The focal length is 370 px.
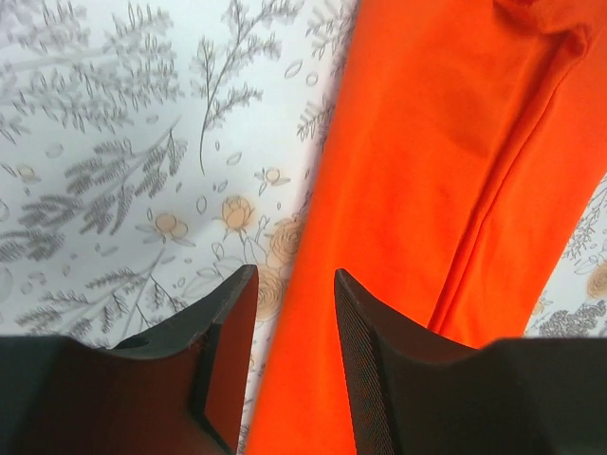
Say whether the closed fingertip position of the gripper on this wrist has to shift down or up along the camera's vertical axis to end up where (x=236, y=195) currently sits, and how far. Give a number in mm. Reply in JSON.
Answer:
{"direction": "up", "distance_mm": 38}

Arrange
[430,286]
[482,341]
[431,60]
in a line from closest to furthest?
[431,60] → [430,286] → [482,341]

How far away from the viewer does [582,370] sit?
32 millimetres

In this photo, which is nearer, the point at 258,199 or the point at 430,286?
the point at 258,199

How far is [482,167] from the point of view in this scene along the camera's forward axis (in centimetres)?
24.2

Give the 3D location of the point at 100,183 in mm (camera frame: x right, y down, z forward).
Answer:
(-98, -24, 184)

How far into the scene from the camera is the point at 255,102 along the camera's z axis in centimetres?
19.2

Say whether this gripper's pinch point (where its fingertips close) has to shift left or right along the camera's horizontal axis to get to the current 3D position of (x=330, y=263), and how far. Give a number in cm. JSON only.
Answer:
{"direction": "right", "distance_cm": 2.3}

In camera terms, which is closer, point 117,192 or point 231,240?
point 117,192

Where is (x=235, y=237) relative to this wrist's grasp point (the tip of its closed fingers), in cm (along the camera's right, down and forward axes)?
(-3.4, -1.4, 6.7)

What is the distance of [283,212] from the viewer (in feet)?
0.719

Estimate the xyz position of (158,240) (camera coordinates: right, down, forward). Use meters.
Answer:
(-0.075, 0.005, 0.203)

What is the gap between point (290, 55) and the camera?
18.9 cm

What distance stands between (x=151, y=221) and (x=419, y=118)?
16.4 centimetres

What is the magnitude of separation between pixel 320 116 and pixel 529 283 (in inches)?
9.02

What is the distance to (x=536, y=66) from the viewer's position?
230 millimetres

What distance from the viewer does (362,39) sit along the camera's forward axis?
0.190 metres

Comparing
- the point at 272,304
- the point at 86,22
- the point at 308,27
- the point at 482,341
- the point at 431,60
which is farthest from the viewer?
the point at 482,341

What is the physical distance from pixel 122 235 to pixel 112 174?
3.3cm

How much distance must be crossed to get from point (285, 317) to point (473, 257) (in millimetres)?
141

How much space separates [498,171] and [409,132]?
75 mm

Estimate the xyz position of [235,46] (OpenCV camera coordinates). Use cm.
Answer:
(-2.9, -8.9, 18.0)

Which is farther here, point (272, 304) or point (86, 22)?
point (272, 304)

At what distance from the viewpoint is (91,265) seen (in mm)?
197

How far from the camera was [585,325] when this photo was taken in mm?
358

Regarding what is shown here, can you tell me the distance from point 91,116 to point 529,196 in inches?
11.11

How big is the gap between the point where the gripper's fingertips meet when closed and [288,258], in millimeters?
83
